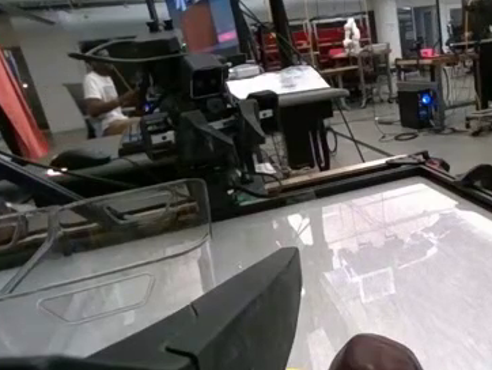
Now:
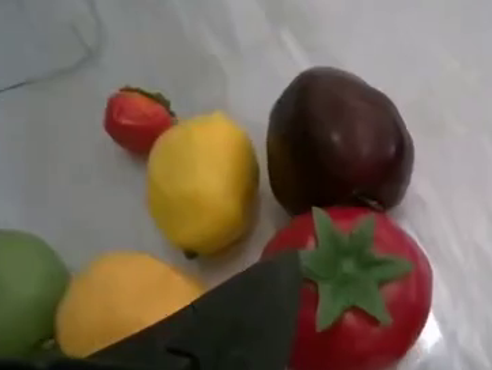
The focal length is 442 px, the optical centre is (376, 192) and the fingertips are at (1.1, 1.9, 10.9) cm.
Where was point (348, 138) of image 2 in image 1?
[379, 367]
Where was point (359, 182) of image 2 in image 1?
out of view
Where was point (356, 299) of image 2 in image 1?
out of view
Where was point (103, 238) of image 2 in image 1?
out of view
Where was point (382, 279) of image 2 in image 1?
out of view
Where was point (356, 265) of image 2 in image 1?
out of view
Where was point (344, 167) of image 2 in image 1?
out of view
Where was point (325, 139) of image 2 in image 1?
[363, 368]
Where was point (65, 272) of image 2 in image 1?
out of view
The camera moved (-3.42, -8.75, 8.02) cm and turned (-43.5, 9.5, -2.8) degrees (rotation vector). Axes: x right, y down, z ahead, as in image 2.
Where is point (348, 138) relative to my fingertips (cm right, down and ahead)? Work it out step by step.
In image 1: (379, 367)
Lens distortion: small
With the camera's turn undone = (379, 367) rotated by (43.5, -9.5, 2.8) degrees = (301, 11)
Disparity in y = 11 − 138 = -127 px
Pixels from centre = 11 − 192 = -181 px
Depth = (focal length × move down − pixels from centre × move ahead) ÷ disparity = (442 × (-8.75) − (-181) × 8.02) ÷ (-127) = (-3867.5 − (-1451.62)) ÷ (-127) = -2415.88 ÷ (-127) = 19.0 cm
Right of the camera = (x − centre x) × depth ÷ focal length = (348 − 376) × 19.0 ÷ 442 = -1.2 cm
Down from the camera = (y − centre y) × depth ÷ focal length = (138 − 192) × 19.0 ÷ 442 = -2.3 cm
Offset = (right, down, depth) − fingertips = (-1.2, -2.3, 19.0) − (1.1, 1.9, 10.9) = (-2.3, -4.2, 8.1) cm
Is that point where the fingertips would close? no
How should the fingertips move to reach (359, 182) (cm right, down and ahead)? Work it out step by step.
In image 1: out of view, so can't triangulate
Depth ≈ 19.5 cm
Right of the camera = (x − centre x) × depth ÷ focal length = (359 − 376) × 19.5 ÷ 442 = -0.8 cm
Down from the camera = (y − centre y) × depth ÷ focal length = (182 − 192) × 19.5 ÷ 442 = -0.4 cm
Offset = (right, down, depth) − fingertips = (-0.8, -0.4, 19.5) − (1.1, 1.9, 10.9) = (-1.9, -2.3, 8.6) cm
Is that point where the fingertips would close? no
